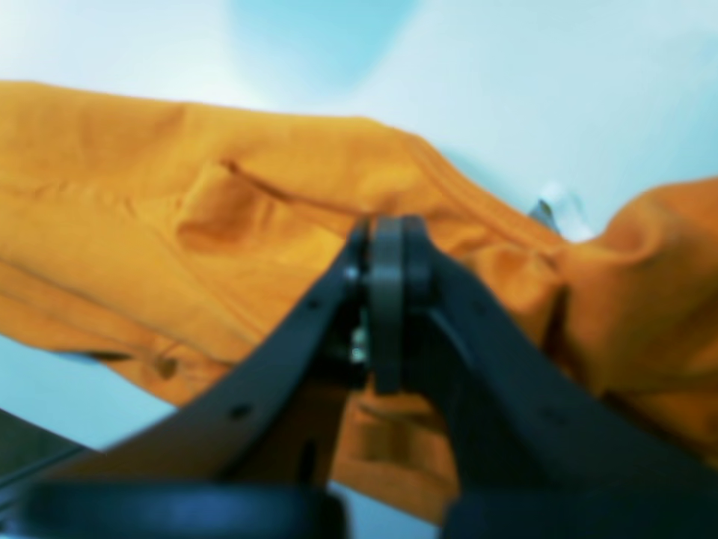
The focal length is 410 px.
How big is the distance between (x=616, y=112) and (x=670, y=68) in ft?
0.065

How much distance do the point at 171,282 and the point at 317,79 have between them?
0.097 meters

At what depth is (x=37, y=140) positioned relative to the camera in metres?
0.180

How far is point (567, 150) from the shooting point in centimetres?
13.6

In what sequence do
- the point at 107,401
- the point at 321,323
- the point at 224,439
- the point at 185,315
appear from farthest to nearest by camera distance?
the point at 107,401 > the point at 185,315 > the point at 321,323 > the point at 224,439

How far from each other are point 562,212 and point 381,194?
0.064m

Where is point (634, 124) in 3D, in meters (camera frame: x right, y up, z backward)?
(0.091, 0.048, -0.128)

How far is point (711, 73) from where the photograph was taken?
118 millimetres

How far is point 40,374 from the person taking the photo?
0.798ft

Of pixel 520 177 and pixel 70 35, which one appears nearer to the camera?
pixel 520 177

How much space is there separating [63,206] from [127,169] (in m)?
0.034

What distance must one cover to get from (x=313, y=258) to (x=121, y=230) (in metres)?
0.081

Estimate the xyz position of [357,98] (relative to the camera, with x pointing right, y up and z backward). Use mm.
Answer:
(0, 66, -159)

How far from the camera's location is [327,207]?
14.7 centimetres

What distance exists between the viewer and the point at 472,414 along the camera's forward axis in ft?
0.235

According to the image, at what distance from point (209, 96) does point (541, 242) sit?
149 mm

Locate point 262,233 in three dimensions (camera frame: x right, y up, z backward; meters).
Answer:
(-0.035, 0.013, -0.157)

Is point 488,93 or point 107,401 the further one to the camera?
point 107,401

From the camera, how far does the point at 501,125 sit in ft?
0.467

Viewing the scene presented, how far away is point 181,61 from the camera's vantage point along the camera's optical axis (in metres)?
0.184

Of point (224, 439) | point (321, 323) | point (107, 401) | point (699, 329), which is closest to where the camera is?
point (224, 439)

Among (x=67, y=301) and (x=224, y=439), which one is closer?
(x=224, y=439)

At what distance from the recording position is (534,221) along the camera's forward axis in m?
0.131
